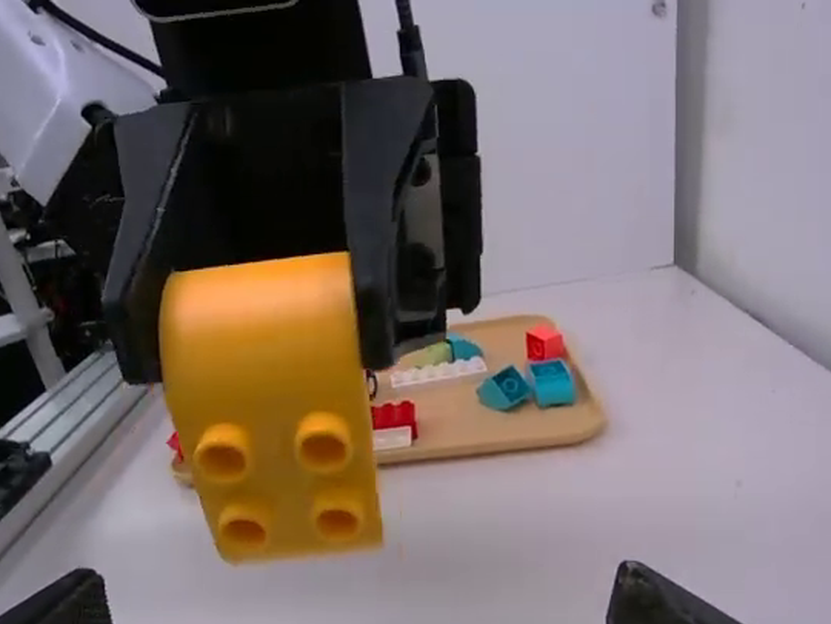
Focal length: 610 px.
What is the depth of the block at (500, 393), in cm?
54.6
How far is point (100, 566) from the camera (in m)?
0.45
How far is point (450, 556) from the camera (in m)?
0.39
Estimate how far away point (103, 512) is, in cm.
52.0
